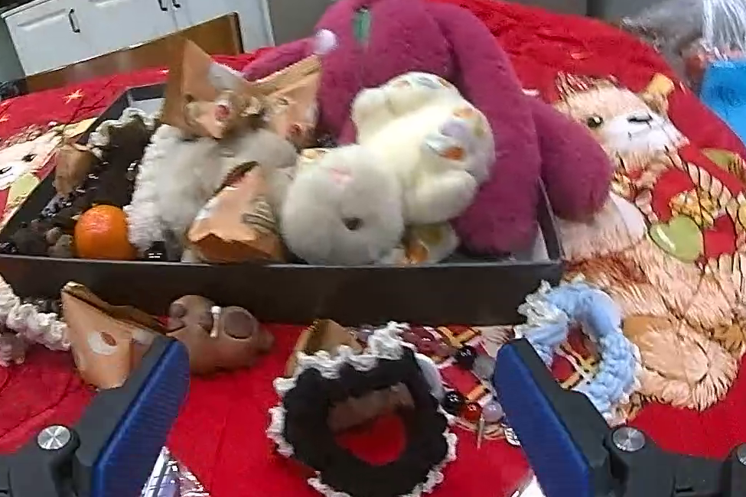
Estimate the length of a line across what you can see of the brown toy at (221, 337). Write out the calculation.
True size: about 3.8 cm
Endpoints: (195, 295), (240, 368)
Apparent size = sqrt((240 - 195)^2 + (368 - 295)^2) = 86 px
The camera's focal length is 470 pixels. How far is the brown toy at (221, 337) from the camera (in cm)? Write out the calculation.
Depth = focal length * true size / apparent size = 470 * 3.8 / 86 = 20.8 cm
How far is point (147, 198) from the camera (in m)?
0.233
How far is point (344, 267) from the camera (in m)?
0.186
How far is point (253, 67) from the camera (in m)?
0.307
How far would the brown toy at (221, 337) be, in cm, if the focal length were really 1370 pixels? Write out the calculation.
Depth = focal length * true size / apparent size = 1370 * 3.8 / 86 = 60.5 cm
